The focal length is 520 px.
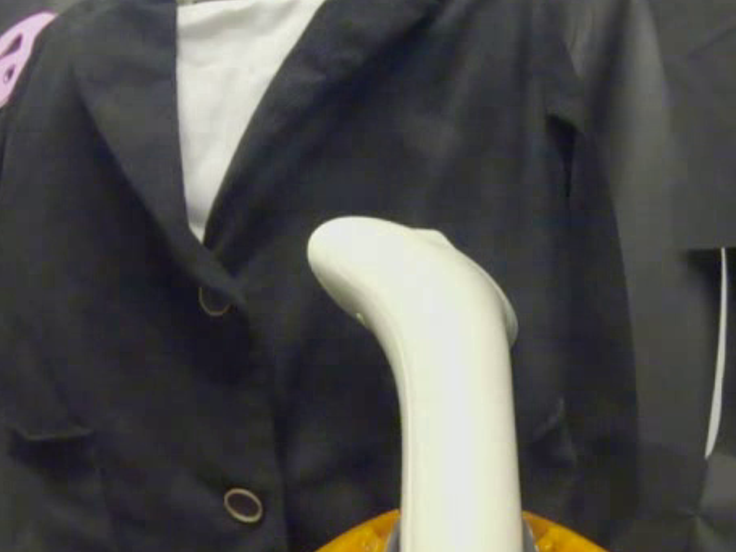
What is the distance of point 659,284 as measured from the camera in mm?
744

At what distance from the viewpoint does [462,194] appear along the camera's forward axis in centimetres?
26.9

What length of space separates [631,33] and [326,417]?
951mm

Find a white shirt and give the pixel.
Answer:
(230, 99)

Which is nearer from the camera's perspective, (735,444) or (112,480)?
(112,480)

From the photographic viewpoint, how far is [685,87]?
0.672m

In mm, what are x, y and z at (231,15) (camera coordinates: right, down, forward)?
(-100, -198, 297)

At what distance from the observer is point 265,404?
0.813 ft

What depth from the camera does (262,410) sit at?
0.247 meters

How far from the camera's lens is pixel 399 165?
271 millimetres

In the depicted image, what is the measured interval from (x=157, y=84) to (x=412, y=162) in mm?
165

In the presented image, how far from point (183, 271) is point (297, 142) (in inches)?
3.77

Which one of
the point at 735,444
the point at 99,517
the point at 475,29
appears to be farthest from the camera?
the point at 735,444

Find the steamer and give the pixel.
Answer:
(443, 430)

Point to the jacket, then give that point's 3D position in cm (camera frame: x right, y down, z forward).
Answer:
[284,344], at (-4.2, 3.8, 25.2)

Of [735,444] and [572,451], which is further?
[735,444]

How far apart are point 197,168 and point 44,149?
0.372ft

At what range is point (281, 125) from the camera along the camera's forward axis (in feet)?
0.861

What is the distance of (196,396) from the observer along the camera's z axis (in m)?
0.249

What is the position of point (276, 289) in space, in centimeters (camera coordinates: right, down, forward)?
(-4.6, 0.7, 25.6)
